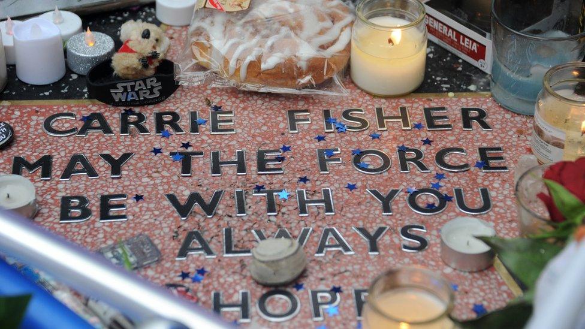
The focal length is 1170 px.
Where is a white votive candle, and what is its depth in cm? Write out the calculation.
Pixel: (39, 52)
Edge pixels: (33, 18), (44, 84)
Size in pixels = √((44 − 33)² + (84 − 18)²) = 67 px
Real size ≈ 5.6 cm
Depth = focal length × real size ÷ size in pixels = 1170 × 5.6 ÷ 67 = 97.8 cm
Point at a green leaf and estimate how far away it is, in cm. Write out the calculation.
Pixel: (523, 256)
Edge pixels: (478, 238), (547, 262)
Size in pixels = √((547 − 478)² + (262 − 238)²) = 73 px
Real size ≈ 4.6 cm
Depth = focal length × real size ÷ size in pixels = 1170 × 4.6 ÷ 73 = 73.7 cm
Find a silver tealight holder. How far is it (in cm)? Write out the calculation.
Pixel: (466, 244)
Edge pixels: (454, 219), (479, 270)
Size in pixels = √((479 − 454)² + (270 − 219)²) = 57 px
Real size ≈ 4.1 cm
Depth = focal length × real size ÷ size in pixels = 1170 × 4.1 ÷ 57 = 84.2 cm
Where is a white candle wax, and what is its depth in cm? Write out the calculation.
Pixel: (407, 310)
Edge pixels: (364, 311), (446, 310)
Size in pixels = √((446 − 364)² + (311 − 310)²) = 82 px
Real size ≈ 5.2 cm
Depth = focal length × real size ÷ size in pixels = 1170 × 5.2 ÷ 82 = 74.2 cm
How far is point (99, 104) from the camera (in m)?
0.974
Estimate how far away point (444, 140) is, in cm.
93.8
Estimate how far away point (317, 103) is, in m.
0.977
